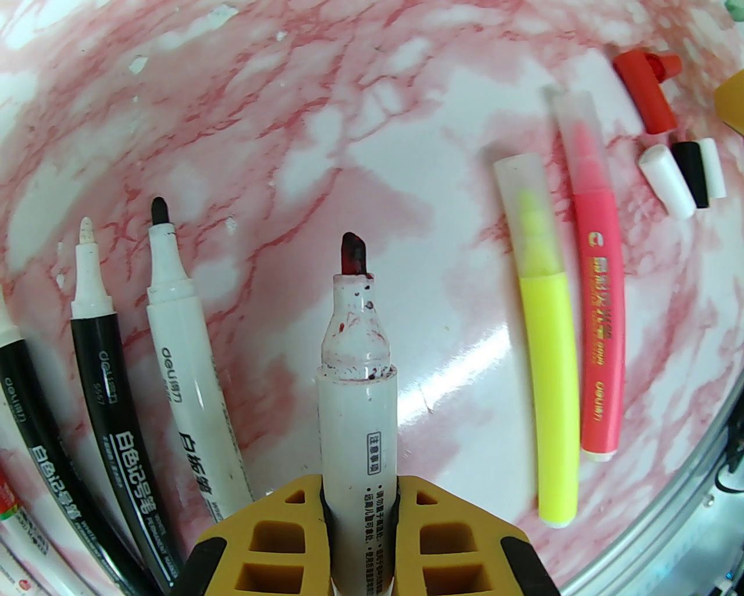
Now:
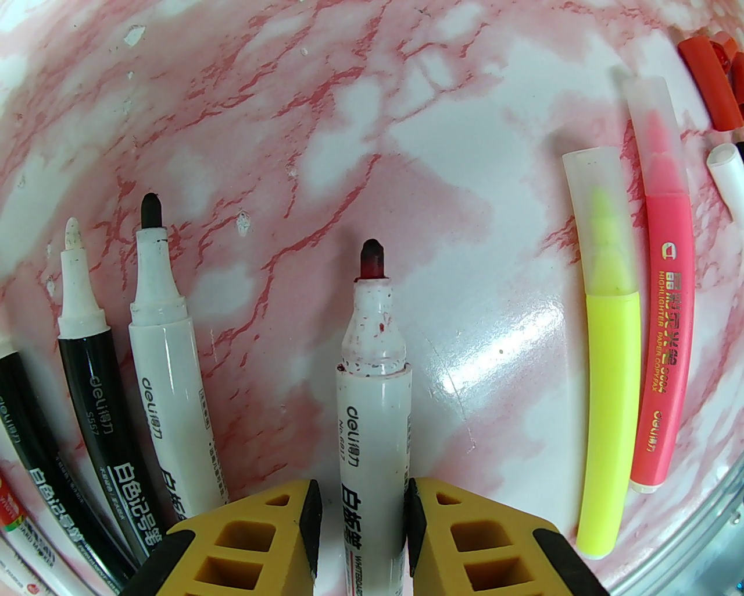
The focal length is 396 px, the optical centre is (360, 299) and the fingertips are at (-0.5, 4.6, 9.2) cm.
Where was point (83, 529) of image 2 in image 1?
[81, 507]
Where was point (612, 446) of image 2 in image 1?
[556, 410]
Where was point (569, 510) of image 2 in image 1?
[527, 479]
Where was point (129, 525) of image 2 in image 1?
[127, 494]
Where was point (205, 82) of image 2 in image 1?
[200, 108]
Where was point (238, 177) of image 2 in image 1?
[227, 187]
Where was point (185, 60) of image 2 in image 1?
[182, 89]
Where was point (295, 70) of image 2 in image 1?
[274, 100]
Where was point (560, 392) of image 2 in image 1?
[504, 365]
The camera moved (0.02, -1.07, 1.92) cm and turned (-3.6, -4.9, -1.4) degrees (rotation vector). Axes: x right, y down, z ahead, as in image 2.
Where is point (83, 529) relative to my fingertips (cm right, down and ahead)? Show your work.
In image 1: (81, 507)
Lens distortion: too large to triangulate
Estimated depth ≈ 7.6 cm
Right of the camera ≈ -8.3 cm
Down from the camera ≈ 6.8 cm
Offset = (right, down, depth) - fingertips = (-8.3, 6.8, 7.6) - (-0.5, 4.6, 9.2) = (-7.8, 2.2, -1.6) cm
Would closing now pinch that exact spot? no
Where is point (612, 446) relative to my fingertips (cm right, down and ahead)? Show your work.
In image 1: (556, 410)
Lens distortion: too large to triangulate
Estimated depth ≈ 8.4 cm
Right of the camera ≈ 6.9 cm
Down from the camera ≈ 4.0 cm
Offset = (right, down, depth) - fingertips = (6.9, 4.0, 8.4) - (-0.5, 4.6, 9.2) = (7.4, -0.6, -0.8) cm
Would closing now pinch that exact spot? no
